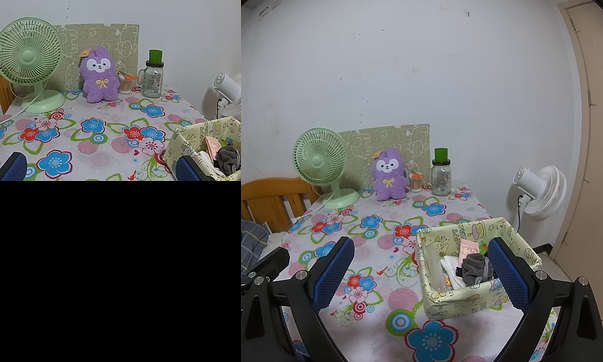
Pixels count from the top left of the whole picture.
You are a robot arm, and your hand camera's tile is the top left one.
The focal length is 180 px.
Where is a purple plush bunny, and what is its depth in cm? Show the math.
Pixel: (99, 78)
Opposite edges: (83, 78), (116, 72)
Span in pixels = √((116 − 83)² + (78 − 72)²) = 34 px
Real span ≈ 12.8 cm
Depth = focal length × real span / span in pixels = 180 × 12.8 / 34 = 67.8 cm
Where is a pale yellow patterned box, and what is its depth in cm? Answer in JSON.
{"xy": [212, 152], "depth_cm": 30.4}
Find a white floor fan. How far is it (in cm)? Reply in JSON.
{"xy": [237, 97], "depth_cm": 70.9}
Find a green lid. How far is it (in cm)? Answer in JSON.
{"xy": [155, 56], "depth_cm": 63.3}
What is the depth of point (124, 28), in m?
0.704
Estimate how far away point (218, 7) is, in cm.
69.6
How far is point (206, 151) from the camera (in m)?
0.354
